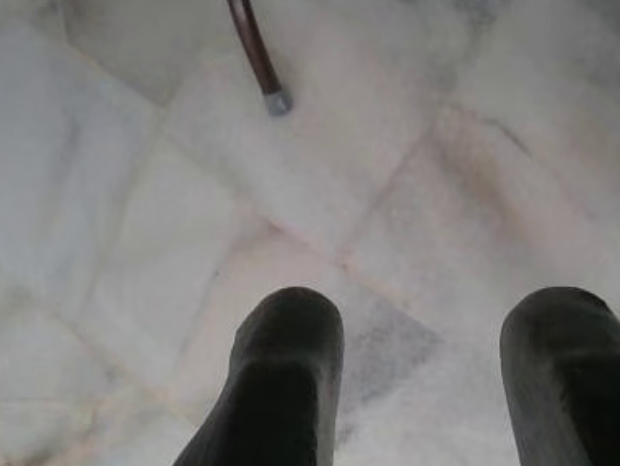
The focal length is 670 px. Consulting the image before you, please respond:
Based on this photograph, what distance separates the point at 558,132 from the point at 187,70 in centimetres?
38.6

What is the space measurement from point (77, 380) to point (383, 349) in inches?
14.34

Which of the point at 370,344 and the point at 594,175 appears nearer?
the point at 594,175

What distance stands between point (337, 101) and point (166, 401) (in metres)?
0.363

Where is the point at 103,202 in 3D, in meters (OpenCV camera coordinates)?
(-0.226, -0.032, 0.769)

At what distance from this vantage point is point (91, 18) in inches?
31.26

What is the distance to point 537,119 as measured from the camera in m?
0.596

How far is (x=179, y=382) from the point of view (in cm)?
72.0

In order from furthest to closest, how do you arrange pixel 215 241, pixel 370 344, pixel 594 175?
pixel 215 241
pixel 370 344
pixel 594 175

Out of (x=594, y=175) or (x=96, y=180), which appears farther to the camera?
(x=96, y=180)

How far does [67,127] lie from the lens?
2.614 feet

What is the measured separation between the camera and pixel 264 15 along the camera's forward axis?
70.1cm

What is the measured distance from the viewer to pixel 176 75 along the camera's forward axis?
739mm

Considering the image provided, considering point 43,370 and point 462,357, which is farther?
point 43,370

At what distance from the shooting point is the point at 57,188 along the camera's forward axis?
0.797m

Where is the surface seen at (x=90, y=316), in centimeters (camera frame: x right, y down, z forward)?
(-24.4, 9.5, 77.0)

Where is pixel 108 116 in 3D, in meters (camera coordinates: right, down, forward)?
(-0.219, -0.126, 0.774)

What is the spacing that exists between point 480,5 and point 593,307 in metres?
0.583

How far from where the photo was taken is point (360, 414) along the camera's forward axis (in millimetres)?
644

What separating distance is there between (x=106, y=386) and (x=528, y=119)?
529mm

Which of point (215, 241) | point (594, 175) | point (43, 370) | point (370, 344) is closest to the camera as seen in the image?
point (594, 175)

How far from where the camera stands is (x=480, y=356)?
1.980ft

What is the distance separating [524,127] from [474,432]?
11.21 inches
